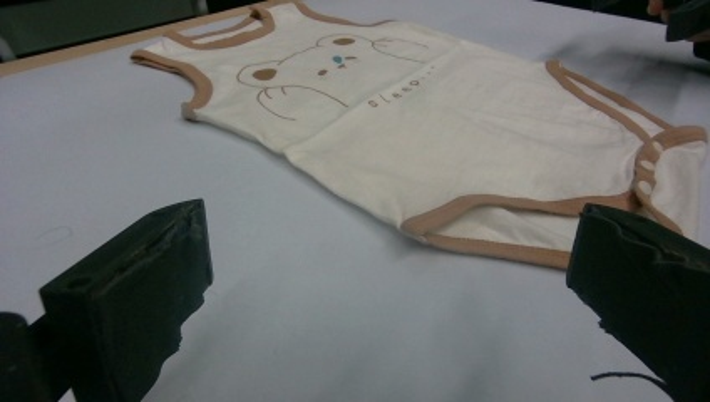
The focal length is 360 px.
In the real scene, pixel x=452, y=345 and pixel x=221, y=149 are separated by 0.180 m, point to point.
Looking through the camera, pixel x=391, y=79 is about 0.317 m away.
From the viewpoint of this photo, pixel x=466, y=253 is 0.176 m away.
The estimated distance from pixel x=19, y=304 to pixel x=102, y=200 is 0.066 m.
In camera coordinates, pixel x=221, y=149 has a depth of 0.236 m.
